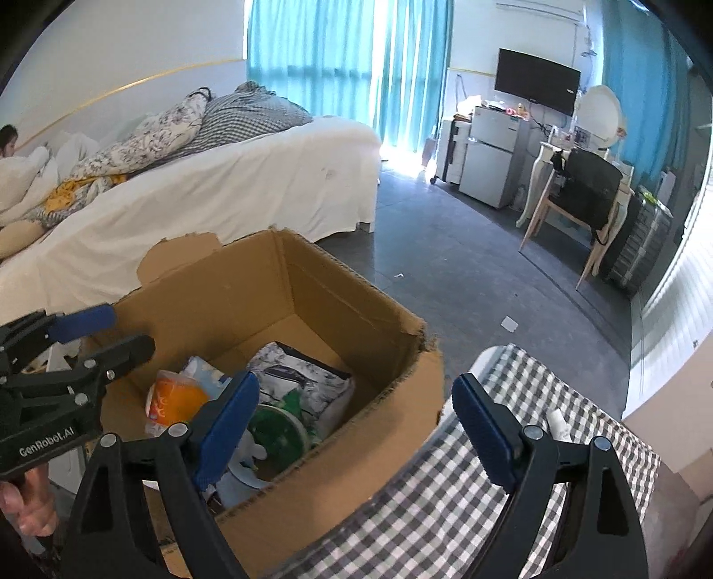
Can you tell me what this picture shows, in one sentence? Black and blue gripper arms reach around an open cardboard box of mixed items beside a table with a black-and-white checked cloth, in a room with a bed, blue curtains, a small fridge and a screen on the wall.
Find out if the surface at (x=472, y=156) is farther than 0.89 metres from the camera Yes
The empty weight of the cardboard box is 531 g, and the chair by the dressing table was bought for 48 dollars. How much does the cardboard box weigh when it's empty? 531 g
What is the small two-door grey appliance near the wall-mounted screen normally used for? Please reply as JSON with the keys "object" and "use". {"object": "small refrigerator", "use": "keeping food and drinks cold"}
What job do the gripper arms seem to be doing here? Handling items in a cardboard box
